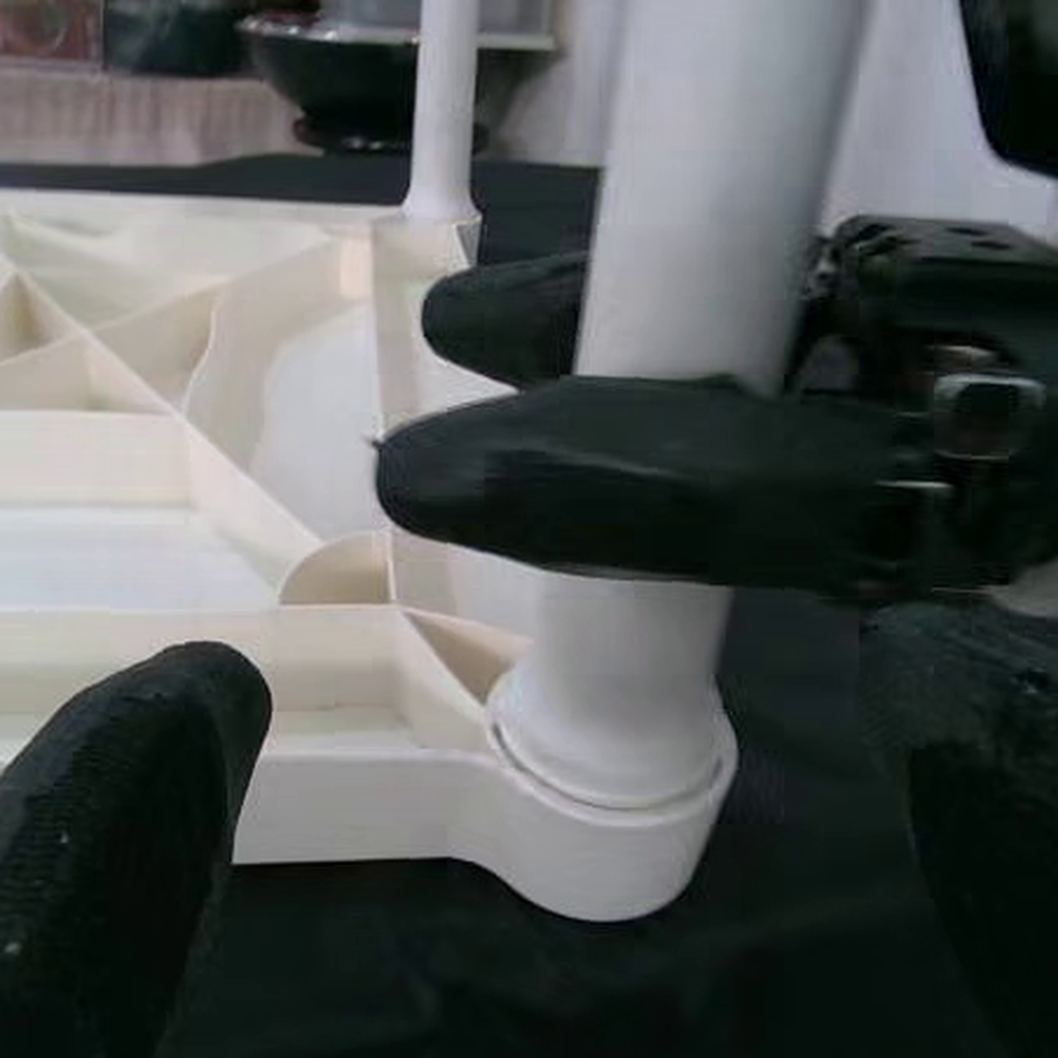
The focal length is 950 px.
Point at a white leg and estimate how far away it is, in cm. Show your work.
Location: (441, 197)
Edge pixels: (415, 112), (473, 112)
Apparent span = 473 - 415 = 58 px
True span ≈ 3.7 cm
Distance = focal length × true span / apparent span = 950 × 3.7 / 58 = 60.6 cm
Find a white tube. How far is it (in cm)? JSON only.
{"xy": [731, 83], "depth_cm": 12.9}
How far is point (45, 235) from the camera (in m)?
0.511
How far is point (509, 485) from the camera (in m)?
0.118
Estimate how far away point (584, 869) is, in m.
0.189
